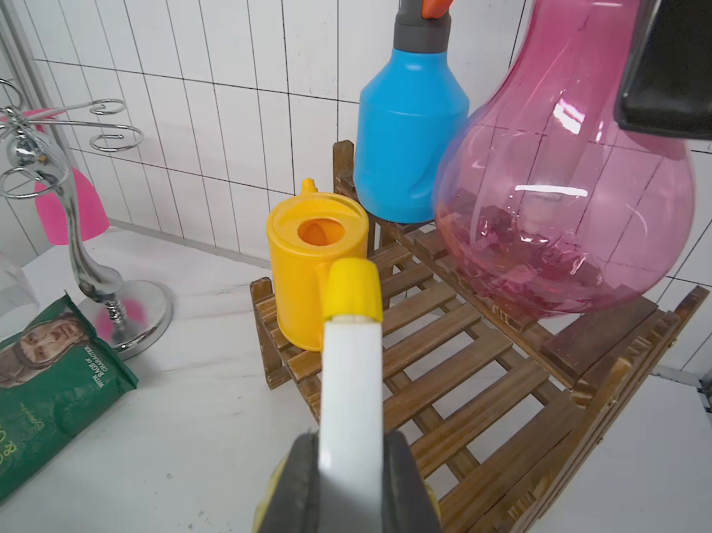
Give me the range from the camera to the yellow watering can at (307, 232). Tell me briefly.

Estimated at 34.4 centimetres.

